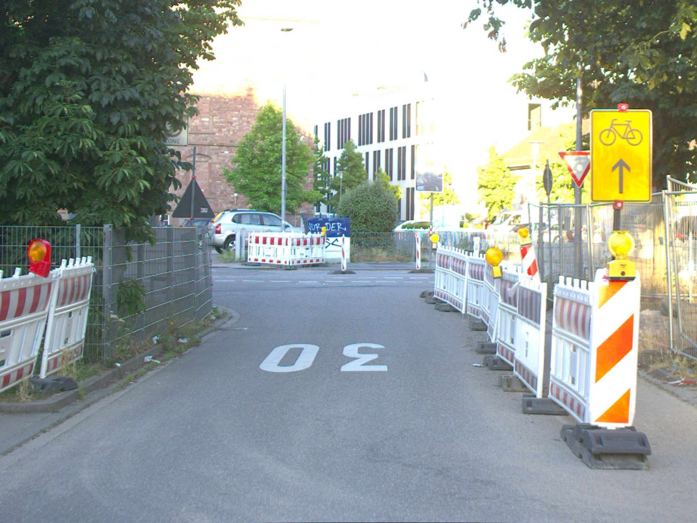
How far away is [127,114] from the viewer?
1600 centimetres

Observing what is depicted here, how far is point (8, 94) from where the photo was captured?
1710cm

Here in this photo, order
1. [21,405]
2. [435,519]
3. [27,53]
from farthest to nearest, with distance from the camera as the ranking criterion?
[27,53]
[21,405]
[435,519]

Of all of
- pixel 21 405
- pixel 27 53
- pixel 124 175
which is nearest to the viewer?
pixel 21 405

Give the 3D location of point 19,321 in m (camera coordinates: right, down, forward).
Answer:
(-2.69, 0.49, 12.27)

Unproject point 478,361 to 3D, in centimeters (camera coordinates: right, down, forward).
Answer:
(149, 115, 1717)

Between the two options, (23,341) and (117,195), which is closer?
(23,341)

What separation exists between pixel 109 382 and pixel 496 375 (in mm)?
4112

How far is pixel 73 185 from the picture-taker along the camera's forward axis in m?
15.9

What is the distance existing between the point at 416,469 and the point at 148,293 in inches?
290

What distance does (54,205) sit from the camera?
1574 centimetres

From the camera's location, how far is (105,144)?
50.9ft

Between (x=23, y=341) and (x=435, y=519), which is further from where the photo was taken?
(x=23, y=341)

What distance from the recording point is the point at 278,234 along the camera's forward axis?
165 ft

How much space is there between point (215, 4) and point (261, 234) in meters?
28.1

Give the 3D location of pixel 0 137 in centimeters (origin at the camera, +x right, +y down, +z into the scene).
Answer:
(-355, -126, 1525)

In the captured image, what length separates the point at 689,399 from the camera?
46.7 ft

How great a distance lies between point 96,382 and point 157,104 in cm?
369

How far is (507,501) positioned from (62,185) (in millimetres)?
8564

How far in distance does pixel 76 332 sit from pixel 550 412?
458 centimetres

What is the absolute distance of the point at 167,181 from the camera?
17.1 metres

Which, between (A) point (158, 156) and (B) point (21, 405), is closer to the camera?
(B) point (21, 405)

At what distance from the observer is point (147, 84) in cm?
1663
